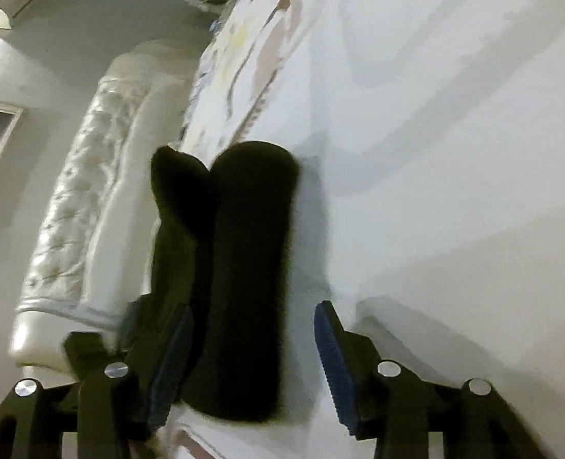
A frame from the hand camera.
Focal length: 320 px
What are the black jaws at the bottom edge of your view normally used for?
gripping and picking up objects

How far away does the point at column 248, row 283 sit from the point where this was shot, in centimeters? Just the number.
17.3

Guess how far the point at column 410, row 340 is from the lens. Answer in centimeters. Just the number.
9.3

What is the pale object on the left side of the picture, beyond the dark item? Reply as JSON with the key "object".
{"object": "padded, button-tufted furniture"}

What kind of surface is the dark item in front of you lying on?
It is lying on a broad, whitish surface that looks like a sheet or cloth.

